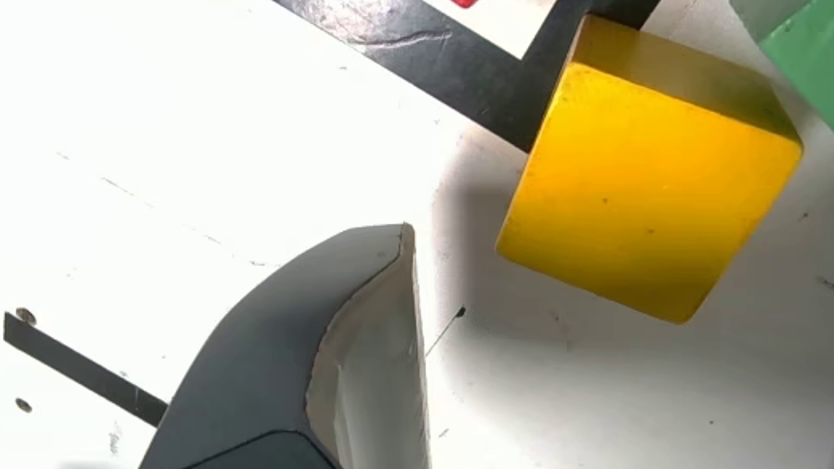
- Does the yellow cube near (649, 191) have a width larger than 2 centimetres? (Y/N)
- Y.
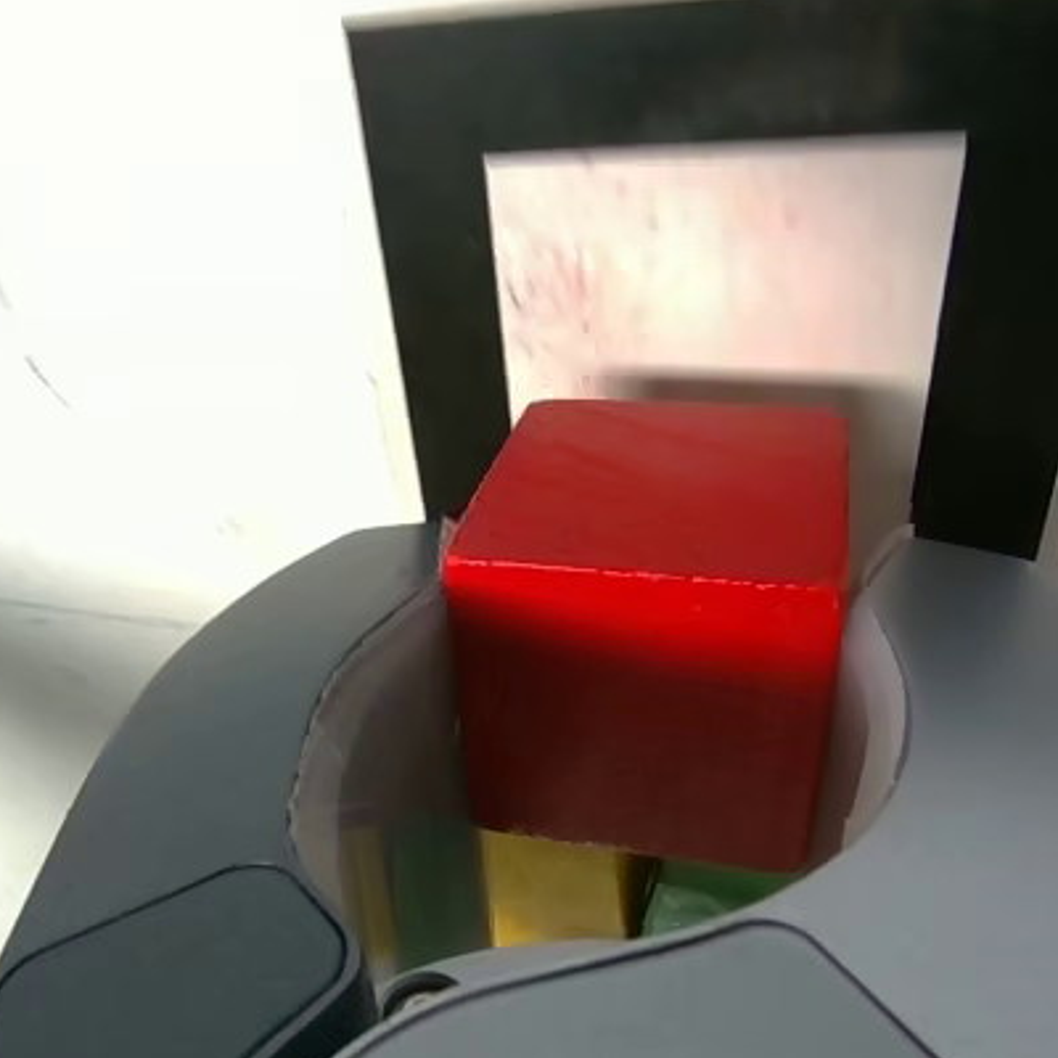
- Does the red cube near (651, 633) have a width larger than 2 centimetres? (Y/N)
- Y.
